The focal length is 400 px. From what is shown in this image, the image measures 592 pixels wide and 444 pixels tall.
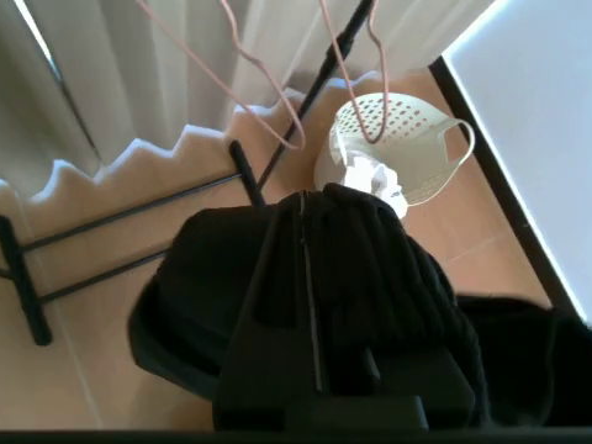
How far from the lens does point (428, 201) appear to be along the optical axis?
1.630 meters

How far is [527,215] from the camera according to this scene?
162.8 cm

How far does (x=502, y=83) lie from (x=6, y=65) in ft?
5.084

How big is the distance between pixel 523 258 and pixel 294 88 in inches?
45.83

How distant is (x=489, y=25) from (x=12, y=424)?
1.987 meters

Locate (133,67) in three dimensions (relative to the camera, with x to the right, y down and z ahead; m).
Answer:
(-0.385, -0.368, 0.950)

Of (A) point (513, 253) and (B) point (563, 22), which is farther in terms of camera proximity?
(A) point (513, 253)

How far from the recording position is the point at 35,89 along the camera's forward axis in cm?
83.5

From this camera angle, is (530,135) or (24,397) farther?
(530,135)

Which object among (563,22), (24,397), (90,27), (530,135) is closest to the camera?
(90,27)

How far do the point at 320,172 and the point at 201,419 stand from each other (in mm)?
872

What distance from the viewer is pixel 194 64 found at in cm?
110.3

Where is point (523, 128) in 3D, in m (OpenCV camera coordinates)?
(0.847, -0.347, 1.511)

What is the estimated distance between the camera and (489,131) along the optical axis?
1.645 metres

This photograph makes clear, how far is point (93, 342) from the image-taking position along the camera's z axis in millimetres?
1194

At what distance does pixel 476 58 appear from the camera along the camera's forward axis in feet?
5.180

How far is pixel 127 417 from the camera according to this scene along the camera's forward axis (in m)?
1.161

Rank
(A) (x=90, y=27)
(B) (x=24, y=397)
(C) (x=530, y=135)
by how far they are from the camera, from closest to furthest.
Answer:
(A) (x=90, y=27), (B) (x=24, y=397), (C) (x=530, y=135)

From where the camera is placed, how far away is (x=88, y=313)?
3.973 feet

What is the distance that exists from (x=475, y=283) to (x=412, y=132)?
0.644 m

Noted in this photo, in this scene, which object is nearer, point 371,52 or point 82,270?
point 82,270

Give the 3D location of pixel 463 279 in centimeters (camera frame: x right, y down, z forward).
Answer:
(65.0, 22.3, 158.1)

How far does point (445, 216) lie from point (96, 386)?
137.0cm
